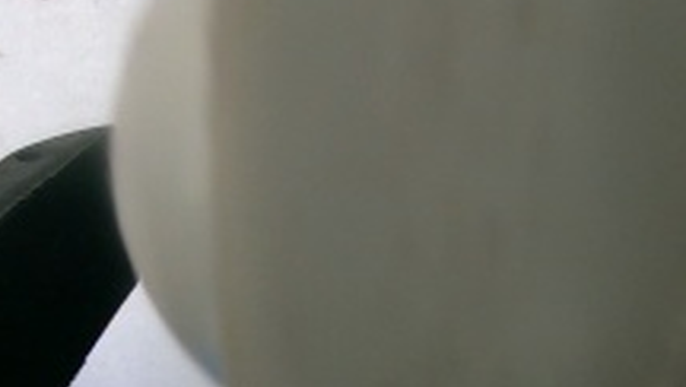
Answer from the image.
[INFO] real distance the surface at <80, 379> to the surface at <125, 318>: 4.1 cm
[INFO] the surface at <115, 55> z distance from camera: 26.9 cm
[INFO] depth at the surface at <125, 318>: 31.3 cm
[INFO] the surface at <80, 379> camera range: 32.9 cm
